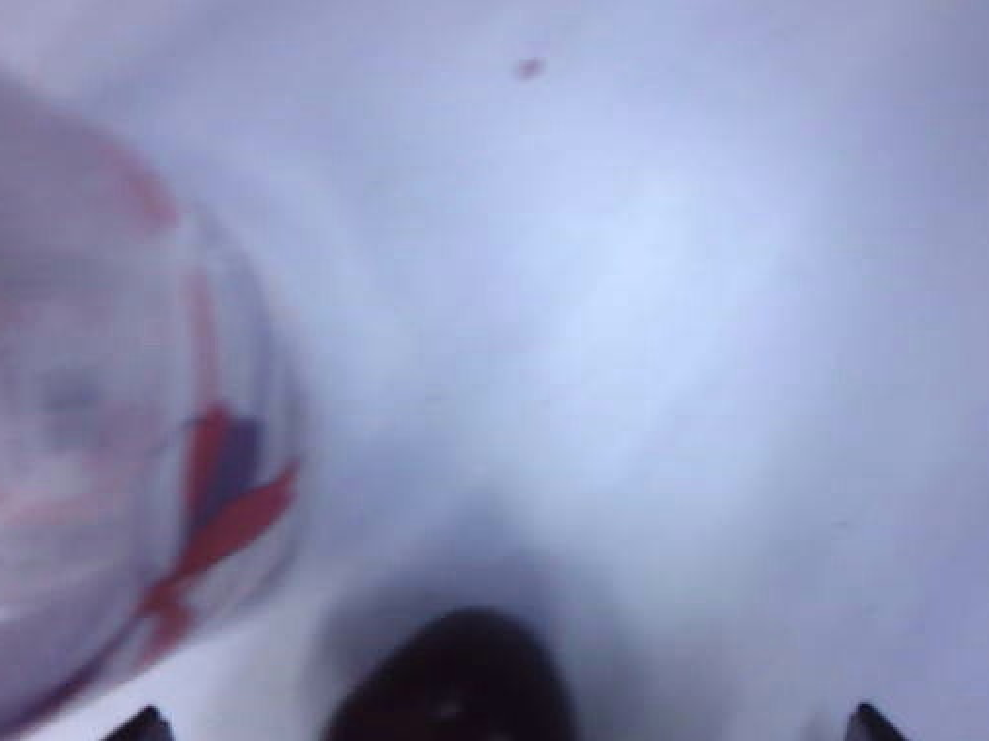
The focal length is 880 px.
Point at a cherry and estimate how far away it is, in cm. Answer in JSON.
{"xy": [449, 722], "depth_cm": 10.0}
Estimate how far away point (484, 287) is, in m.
0.126
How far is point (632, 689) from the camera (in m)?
0.121
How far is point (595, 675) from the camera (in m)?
0.121
